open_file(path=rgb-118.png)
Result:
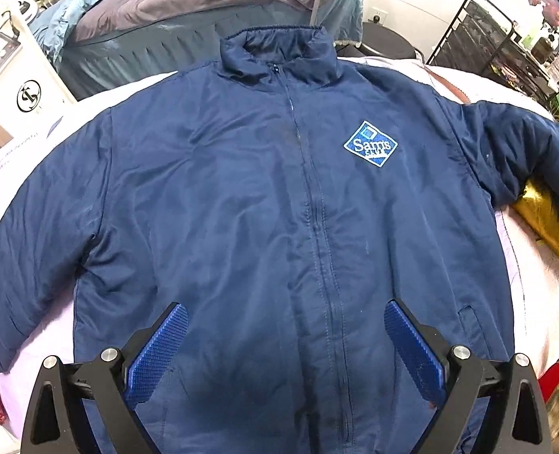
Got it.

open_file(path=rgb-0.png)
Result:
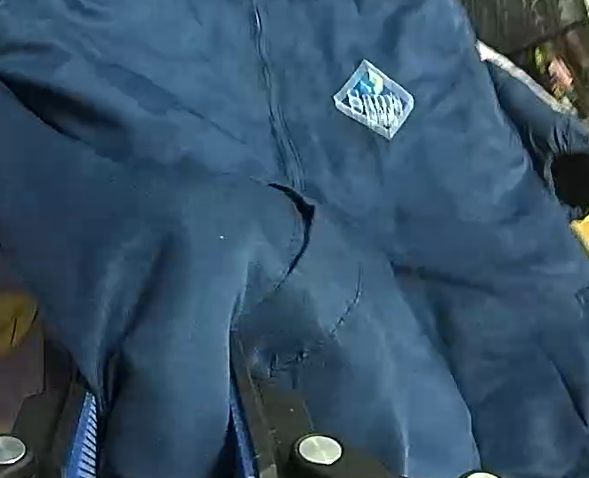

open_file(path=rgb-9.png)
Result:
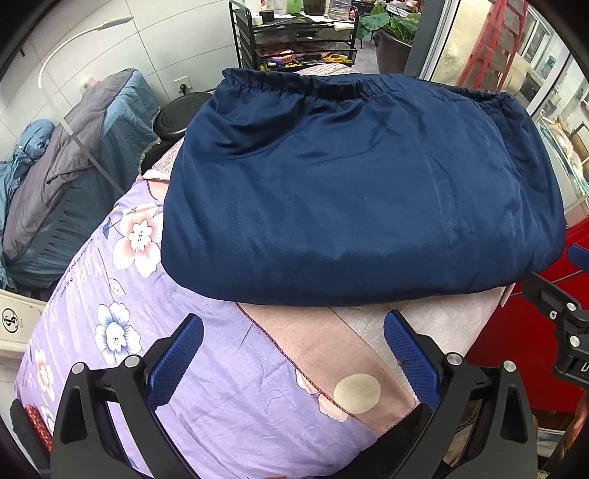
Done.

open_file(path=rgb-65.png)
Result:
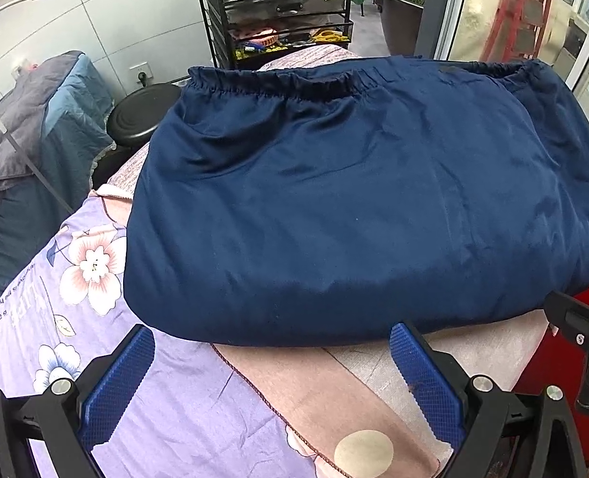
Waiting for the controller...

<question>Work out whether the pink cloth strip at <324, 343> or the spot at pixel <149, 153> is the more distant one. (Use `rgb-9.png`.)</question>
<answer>The spot at pixel <149, 153> lies farther out.</answer>
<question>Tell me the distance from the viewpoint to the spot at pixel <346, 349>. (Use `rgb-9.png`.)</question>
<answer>I'd say 30.0 centimeters.</answer>
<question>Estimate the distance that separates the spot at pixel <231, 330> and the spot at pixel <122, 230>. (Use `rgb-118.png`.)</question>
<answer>Roughly 16.8 centimeters in a straight line.</answer>
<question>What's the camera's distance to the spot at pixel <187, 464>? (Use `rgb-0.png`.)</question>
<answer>That's 9.2 centimeters.</answer>
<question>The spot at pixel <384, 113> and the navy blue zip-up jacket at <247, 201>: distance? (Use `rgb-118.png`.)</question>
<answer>Straight line: 25.6 centimeters.</answer>
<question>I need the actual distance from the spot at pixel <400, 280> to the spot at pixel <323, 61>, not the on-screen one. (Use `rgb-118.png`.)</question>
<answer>Roughly 34.1 centimeters.</answer>
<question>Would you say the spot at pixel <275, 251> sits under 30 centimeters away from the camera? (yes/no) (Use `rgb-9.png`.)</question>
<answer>yes</answer>
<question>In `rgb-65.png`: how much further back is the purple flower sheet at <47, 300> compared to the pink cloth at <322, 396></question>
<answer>It's 7.2 centimeters farther away.</answer>
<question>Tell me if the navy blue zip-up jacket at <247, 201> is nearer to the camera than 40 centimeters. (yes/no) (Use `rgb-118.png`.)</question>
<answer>yes</answer>
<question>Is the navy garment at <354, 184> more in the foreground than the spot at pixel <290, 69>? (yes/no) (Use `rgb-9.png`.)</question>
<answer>yes</answer>
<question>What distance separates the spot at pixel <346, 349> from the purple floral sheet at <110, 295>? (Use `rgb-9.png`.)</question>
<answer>Straight line: 45.9 centimeters.</answer>
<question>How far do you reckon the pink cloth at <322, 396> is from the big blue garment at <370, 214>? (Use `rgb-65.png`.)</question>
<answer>approx 22.7 centimeters</answer>
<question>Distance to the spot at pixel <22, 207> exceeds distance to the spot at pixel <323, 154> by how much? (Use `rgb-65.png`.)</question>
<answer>My estimate is 43.5 centimeters.</answer>
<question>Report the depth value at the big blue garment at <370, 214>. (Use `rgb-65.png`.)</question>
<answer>It's roughly 21.4 centimeters from the lens.</answer>
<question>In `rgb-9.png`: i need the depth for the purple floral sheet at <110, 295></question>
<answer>35.0 centimeters, roughly.</answer>
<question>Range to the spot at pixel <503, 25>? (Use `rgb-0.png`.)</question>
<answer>147.1 centimeters, roughly.</answer>
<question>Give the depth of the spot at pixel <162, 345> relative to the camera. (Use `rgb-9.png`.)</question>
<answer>7.7 centimeters or so.</answer>
